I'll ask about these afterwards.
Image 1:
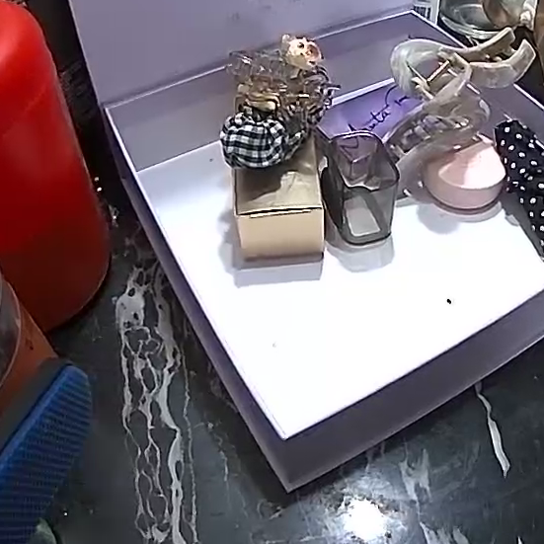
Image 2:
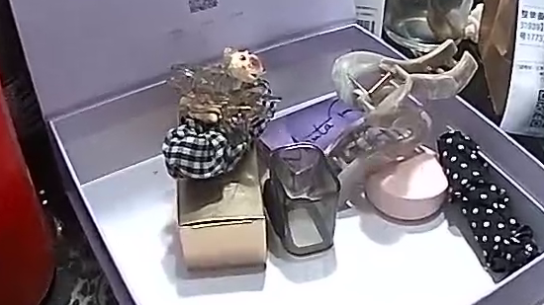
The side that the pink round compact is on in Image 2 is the right.
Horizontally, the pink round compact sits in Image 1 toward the right.
